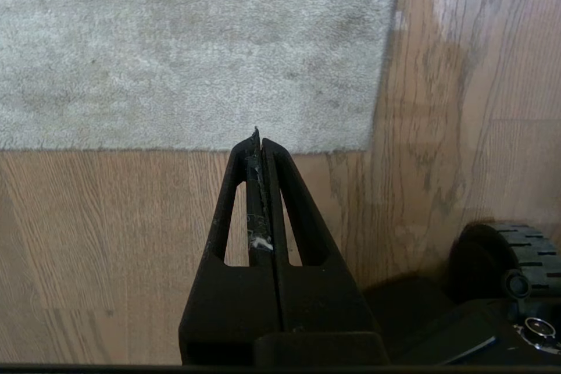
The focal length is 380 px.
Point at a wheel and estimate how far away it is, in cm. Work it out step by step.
Location: (496, 248)
Endpoints: (448, 264), (560, 257)
Size in pixels = √((560 - 448)² + (264 - 257)²) = 112 px
Actual size ≈ 14.2 cm
Depth = focal length · actual size / size in pixels = 380 · 14.2 / 112 = 48.2 cm
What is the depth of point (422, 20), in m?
0.424
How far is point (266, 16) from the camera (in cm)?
41.2
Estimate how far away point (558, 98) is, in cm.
45.6
